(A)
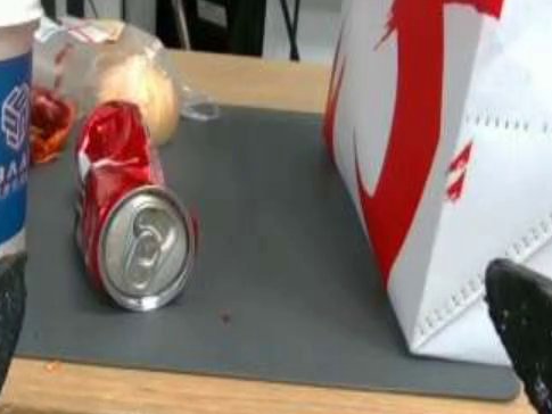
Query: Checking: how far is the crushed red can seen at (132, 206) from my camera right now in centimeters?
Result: 28.4 cm
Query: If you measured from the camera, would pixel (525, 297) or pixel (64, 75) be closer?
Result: pixel (525, 297)
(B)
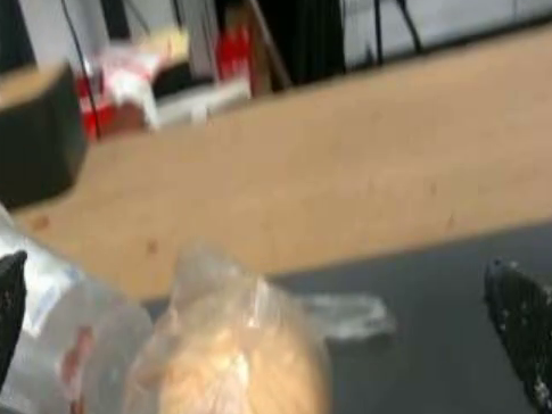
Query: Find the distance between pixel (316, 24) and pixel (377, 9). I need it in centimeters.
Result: 32.6 cm
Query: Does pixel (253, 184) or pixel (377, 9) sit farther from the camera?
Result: pixel (377, 9)
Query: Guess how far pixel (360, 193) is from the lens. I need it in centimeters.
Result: 40.0 cm
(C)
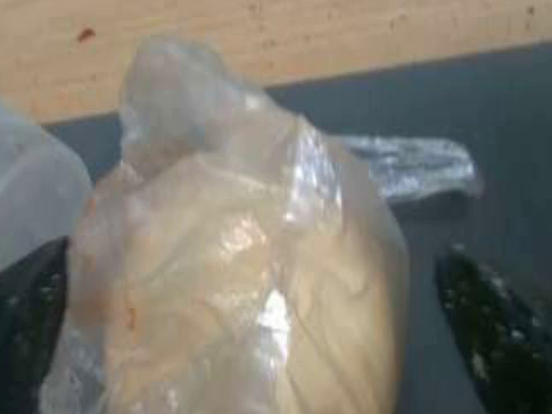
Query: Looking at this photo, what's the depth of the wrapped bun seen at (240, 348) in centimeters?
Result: 11.0 cm
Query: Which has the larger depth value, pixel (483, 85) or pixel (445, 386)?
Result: pixel (483, 85)
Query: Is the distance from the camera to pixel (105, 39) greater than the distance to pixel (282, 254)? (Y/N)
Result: Y
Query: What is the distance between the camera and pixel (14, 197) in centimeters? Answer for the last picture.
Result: 14.0 cm
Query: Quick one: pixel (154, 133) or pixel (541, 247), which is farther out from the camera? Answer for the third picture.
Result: pixel (541, 247)
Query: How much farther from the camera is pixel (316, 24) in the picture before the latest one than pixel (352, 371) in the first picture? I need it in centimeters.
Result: 194.1 cm
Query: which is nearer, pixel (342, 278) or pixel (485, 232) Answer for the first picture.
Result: pixel (485, 232)
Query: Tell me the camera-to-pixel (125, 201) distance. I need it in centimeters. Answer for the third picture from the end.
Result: 28.2 cm
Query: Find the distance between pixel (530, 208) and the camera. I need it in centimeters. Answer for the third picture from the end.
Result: 27.2 cm
